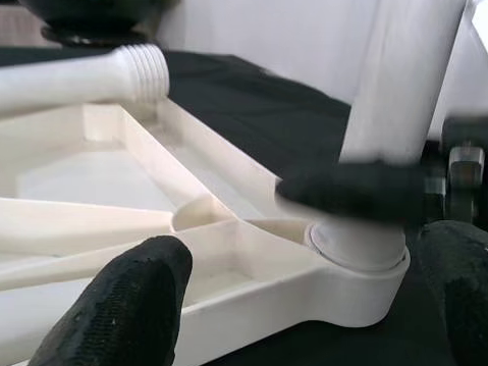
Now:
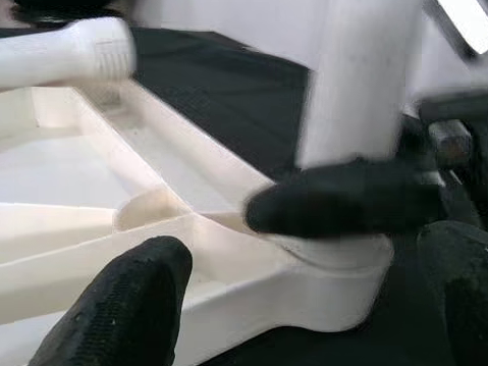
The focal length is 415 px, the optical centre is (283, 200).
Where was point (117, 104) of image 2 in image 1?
[154, 121]
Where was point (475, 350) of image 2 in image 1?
on the gripper
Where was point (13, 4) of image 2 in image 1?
[44, 24]
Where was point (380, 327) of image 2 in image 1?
[395, 323]
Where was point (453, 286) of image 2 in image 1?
on the gripper
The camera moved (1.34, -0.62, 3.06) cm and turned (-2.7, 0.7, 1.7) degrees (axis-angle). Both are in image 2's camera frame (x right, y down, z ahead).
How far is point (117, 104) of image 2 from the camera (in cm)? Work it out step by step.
In image 1: (154, 121)
Lens distortion: small
With the camera's turn undone = (154, 121) rotated by (2.7, -0.7, -1.7) degrees = (144, 104)
Disparity in x = 144 - 117 = 27 px
Pixels from centre = 144 - 283 = -139 px
Depth = (focal length * move right - pixels from centre * move ahead) / disparity = (415 * 1.34 - (-139) * 3.06) / 27 = (556.1 - (-425.34)) / 27 = 981.44 / 27 = 36.3 cm
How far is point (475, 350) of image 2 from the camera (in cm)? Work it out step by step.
In image 1: it moves with the camera, so can't triangulate
Depth by eye ≈ 7.3 cm
